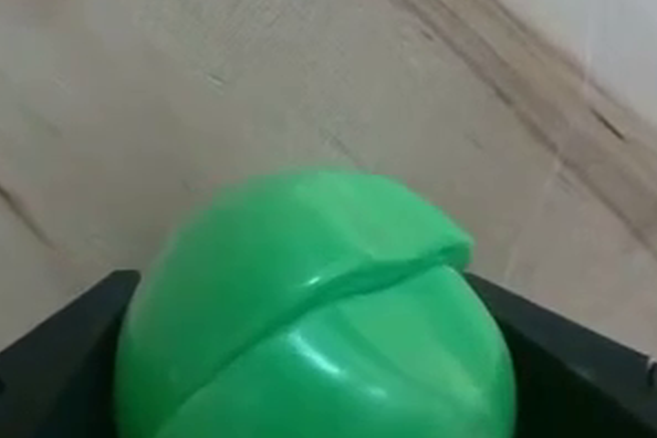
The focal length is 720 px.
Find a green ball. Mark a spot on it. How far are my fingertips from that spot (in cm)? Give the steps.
Where the fingertips would meet: pixel (313, 303), depth ~ 10.9 cm
Green ball: pixel (315, 370), depth ~ 6.9 cm
Ahead = object depth - fingertip depth = 6.9 - 10.9 = -4.0 cm
Right of the fingertips ~ -0.4 cm
Down from the fingertips ~ 0.0 cm
Distance = sqrt(ahead**2 + right**2 + down**2) = sqrt((-4.0)**2 + (-0.4)**2 + 0.0**2) = 4.0 cm
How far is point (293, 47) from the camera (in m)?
0.108
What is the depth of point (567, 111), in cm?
11.3
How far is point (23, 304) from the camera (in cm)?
10.6
